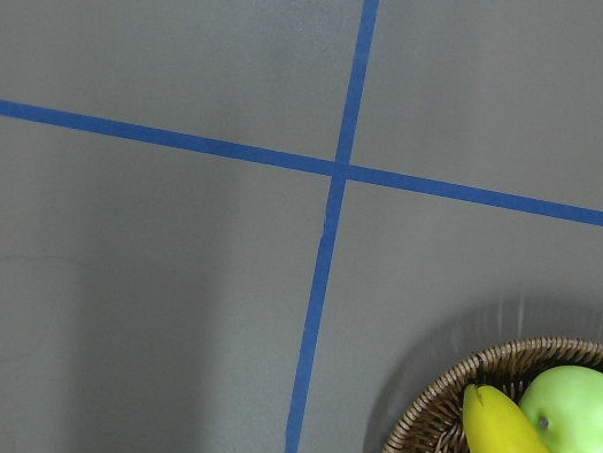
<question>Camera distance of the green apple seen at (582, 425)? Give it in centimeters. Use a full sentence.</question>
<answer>The range from the camera to the green apple seen at (582, 425) is 29.5cm.</answer>
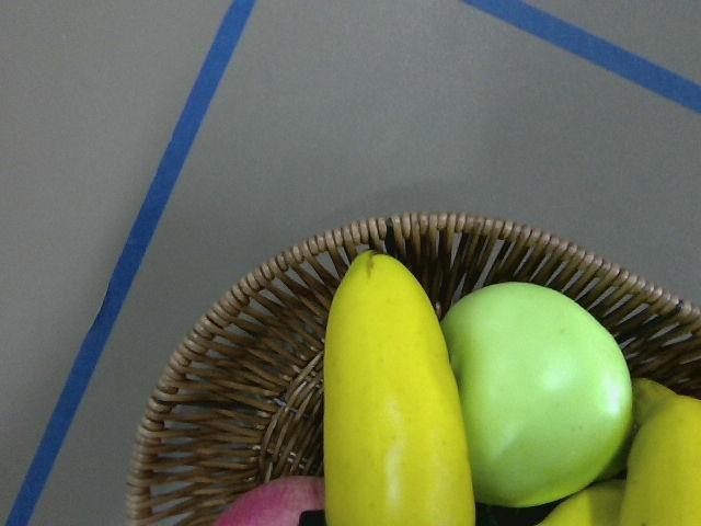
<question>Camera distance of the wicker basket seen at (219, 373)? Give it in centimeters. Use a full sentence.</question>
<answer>The range from the camera to the wicker basket seen at (219, 373) is 20.3cm.</answer>
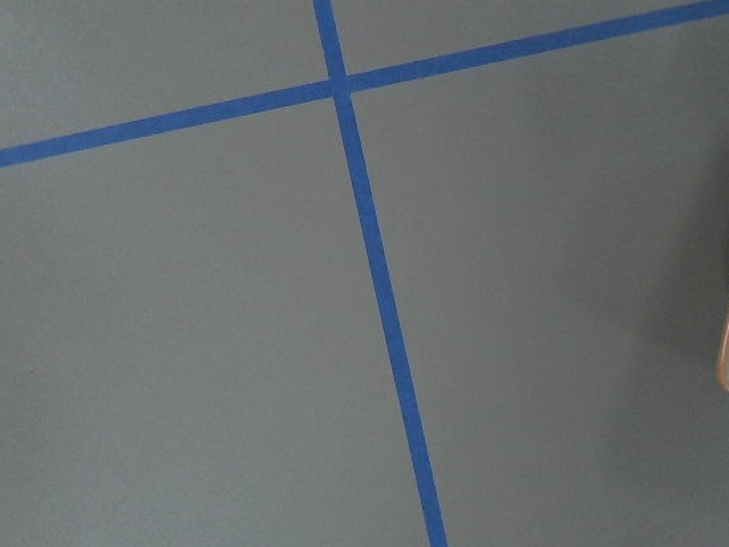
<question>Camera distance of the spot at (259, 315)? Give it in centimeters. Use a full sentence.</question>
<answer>The range from the camera to the spot at (259, 315) is 35.6cm.</answer>
